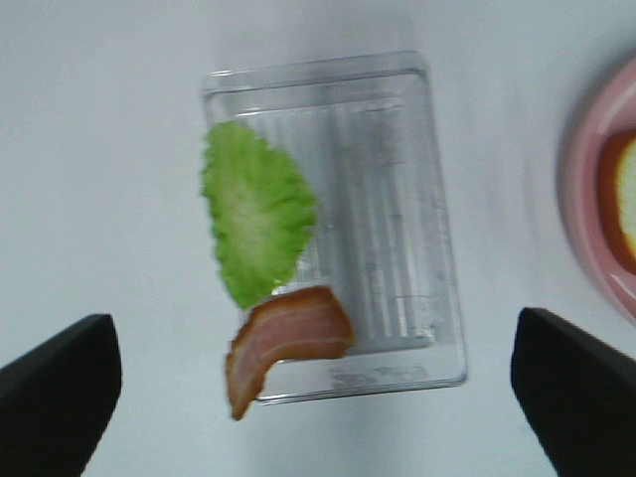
The bread near (617, 164): left or right of the hand?
Answer:
Pretty sure it's right.
Teleop check — nudging the hand 10 cm forward, would it still be short of the bread near (617, 164)?
Answer:
Yep.
